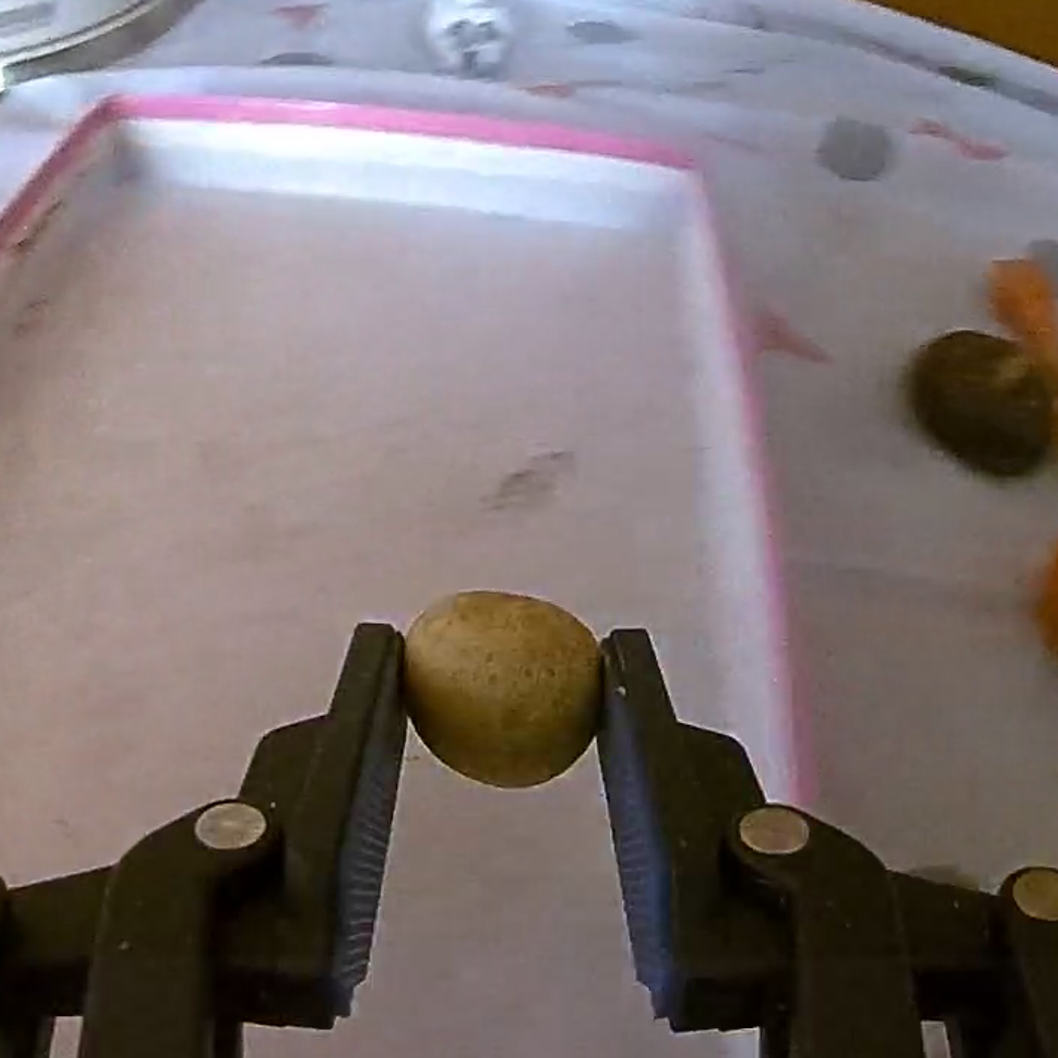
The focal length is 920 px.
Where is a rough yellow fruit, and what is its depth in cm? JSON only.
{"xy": [499, 673], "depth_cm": 10.4}
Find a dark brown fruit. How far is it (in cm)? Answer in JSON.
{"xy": [978, 390], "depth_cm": 22.8}
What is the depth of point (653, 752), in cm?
8.7
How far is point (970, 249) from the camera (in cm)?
31.5
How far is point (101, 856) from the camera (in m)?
0.136
